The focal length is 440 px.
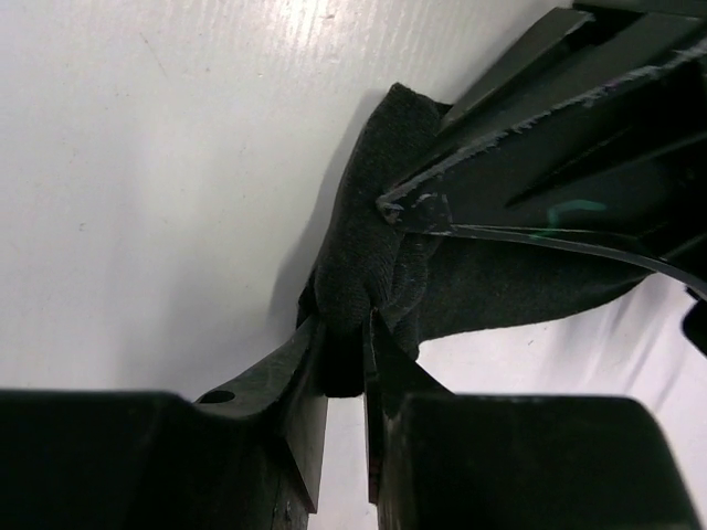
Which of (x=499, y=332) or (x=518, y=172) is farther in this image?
(x=499, y=332)

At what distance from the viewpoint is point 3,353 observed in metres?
0.12

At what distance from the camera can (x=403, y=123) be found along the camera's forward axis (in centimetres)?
13.5

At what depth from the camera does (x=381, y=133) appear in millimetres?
135

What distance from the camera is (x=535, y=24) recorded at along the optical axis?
0.14m

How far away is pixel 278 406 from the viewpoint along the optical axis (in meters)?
0.07

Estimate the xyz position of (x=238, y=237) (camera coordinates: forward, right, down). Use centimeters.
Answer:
(13.8, -4.0, -0.8)

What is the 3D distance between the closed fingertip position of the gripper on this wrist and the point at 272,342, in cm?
3.0

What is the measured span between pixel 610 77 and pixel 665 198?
5.0 cm

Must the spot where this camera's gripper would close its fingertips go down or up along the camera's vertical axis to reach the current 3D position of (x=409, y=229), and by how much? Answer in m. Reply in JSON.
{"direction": "up", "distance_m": 0.029}

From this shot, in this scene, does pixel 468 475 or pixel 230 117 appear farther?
pixel 230 117

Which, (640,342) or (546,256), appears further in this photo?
(640,342)

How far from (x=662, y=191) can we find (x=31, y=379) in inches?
7.73

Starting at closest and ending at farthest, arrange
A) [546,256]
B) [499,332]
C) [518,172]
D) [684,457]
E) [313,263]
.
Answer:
[518,172] < [313,263] < [546,256] < [499,332] < [684,457]

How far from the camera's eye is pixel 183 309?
14.0 cm

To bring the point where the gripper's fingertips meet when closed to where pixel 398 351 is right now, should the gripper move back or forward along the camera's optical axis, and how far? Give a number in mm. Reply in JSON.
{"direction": "back", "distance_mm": 48}

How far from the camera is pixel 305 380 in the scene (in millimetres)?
87

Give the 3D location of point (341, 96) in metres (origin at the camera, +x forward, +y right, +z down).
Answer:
(0.135, -0.006, -0.052)

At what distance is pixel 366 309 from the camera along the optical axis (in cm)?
13.4

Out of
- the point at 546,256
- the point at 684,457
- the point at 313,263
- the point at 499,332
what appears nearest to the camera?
the point at 313,263

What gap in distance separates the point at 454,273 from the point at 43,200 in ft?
0.43

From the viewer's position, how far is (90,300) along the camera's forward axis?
12.9 cm

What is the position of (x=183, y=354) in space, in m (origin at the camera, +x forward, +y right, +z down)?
(0.145, -0.060, 0.031)

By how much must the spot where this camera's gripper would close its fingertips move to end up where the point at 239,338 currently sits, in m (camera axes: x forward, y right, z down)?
(0.002, -0.038, 0.008)

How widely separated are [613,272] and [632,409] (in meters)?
0.17

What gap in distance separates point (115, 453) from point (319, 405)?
85 millimetres
